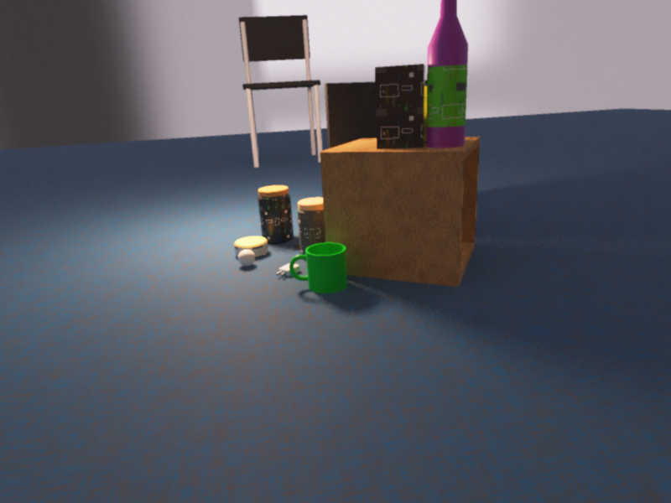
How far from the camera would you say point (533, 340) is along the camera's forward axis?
0.71m

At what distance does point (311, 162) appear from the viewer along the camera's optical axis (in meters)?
2.75

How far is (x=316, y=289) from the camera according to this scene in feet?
3.05

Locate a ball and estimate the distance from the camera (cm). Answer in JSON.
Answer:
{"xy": [247, 257], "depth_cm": 107.9}

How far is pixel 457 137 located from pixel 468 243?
31.6 cm

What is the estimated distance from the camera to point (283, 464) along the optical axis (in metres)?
0.50

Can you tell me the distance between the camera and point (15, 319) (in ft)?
2.91

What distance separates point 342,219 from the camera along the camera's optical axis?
0.97 meters

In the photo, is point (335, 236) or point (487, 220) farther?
point (487, 220)

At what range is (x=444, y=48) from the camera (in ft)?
2.76

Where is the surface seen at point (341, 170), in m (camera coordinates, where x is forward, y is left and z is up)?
(0.939, -0.013, 0.166)

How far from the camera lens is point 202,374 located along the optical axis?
0.68 m

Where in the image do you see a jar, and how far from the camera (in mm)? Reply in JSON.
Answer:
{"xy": [275, 214], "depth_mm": 1221}

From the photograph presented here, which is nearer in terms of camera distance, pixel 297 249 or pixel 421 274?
pixel 421 274

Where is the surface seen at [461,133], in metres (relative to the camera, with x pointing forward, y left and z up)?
(0.898, -0.247, 0.231)

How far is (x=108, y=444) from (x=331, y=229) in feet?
1.93

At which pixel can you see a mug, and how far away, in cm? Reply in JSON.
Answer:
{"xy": [324, 267], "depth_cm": 90.7}

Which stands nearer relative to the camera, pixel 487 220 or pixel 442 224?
pixel 442 224

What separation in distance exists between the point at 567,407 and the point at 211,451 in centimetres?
43.1

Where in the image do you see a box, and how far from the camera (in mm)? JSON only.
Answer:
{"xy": [400, 106], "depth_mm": 904}

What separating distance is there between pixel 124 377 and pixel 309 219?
0.53m
